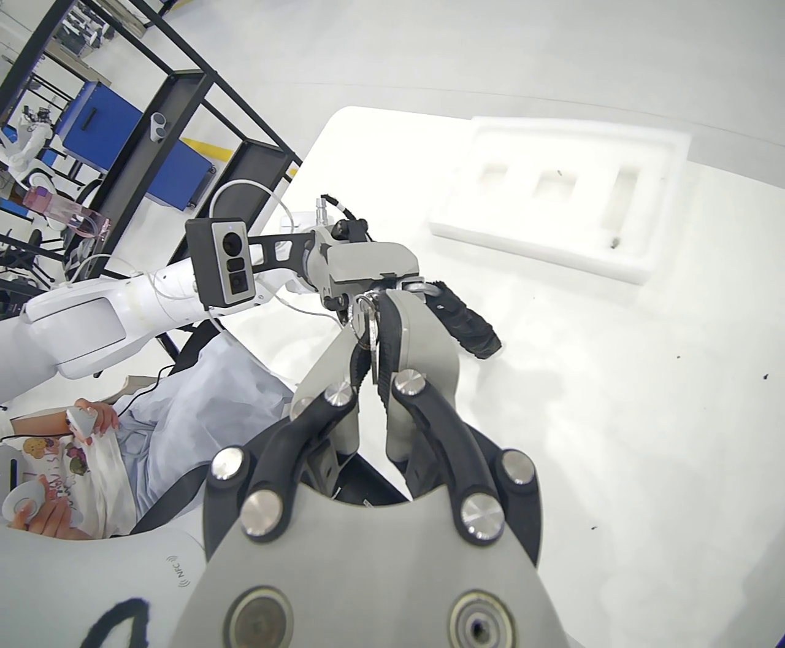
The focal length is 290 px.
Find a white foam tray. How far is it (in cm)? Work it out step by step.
Location: (565, 192)
Edges: (461, 160), (670, 211)
Apparent size = sqrt((670 - 461)**2 + (211 - 160)**2) = 215 px
Real size ~ 29.8 cm
Distance = focal length * real size / apparent size = 290 * 29.8 / 215 = 40.2 cm
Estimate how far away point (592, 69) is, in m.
1.050
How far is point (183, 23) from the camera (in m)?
3.512
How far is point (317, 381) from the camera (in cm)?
9.3
